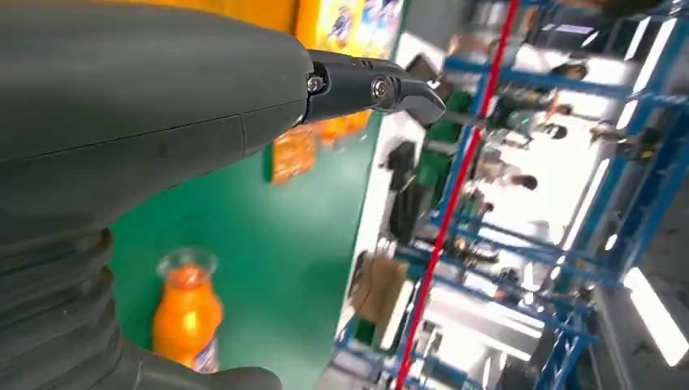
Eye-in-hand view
Determine whether pixel (483, 103) or pixel (184, 305) is closer to the camera.
pixel (184, 305)

How far is it from pixel (188, 325) over to pixel (184, 305)? Spell it out.
two centimetres

What's the camera's distance to the lone bottle seen at (187, 312)? Spell it out.
forty centimetres

Depth estimate for pixel (188, 325), please. Spell it out.
forty centimetres

What depth would a depth sensor at the camera report for pixel (175, 253)? Spell it out.
forty-two centimetres

the depth at pixel (192, 315)? Spell it out.
forty centimetres

